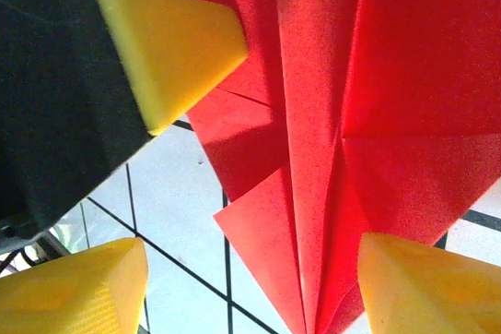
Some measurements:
The gripper is lined up with the slim red paper plane once it moves 43 millimetres right and 25 millimetres up.
From the lens, the slim red paper plane is about 117 millimetres away.
